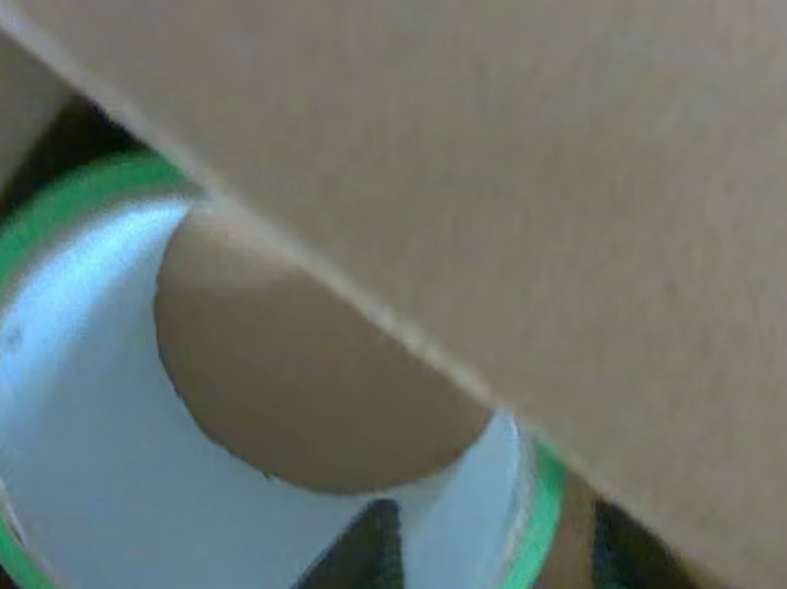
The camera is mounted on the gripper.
How far must the end effector travel sideways and vertically to aim directly at the green tape roll? Roughly is fine.
Answer:
left by 0.07 metres / up by 0.04 metres
what is distance of the green tape roll to the camera
Roughly is fine.
Answer:
approx. 0.10 metres
